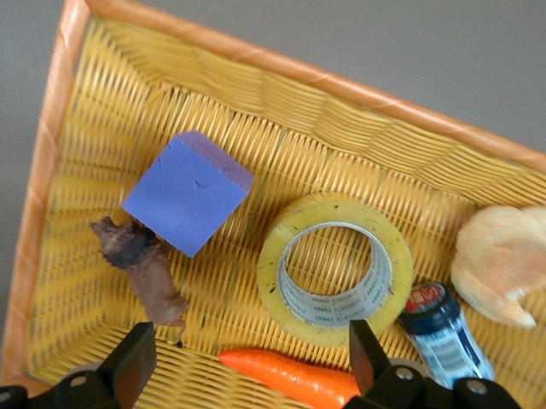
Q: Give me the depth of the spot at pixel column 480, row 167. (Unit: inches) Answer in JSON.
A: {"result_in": 8.7}
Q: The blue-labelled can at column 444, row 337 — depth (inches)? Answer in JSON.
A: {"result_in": 9.5}
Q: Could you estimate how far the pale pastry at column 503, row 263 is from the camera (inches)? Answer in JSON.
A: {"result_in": 9.0}
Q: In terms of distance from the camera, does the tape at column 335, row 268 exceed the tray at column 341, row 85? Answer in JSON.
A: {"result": true}
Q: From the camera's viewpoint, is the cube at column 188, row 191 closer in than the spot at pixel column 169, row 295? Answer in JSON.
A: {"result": true}
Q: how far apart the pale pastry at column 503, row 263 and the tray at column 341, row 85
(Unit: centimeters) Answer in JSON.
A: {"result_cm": 16.7}
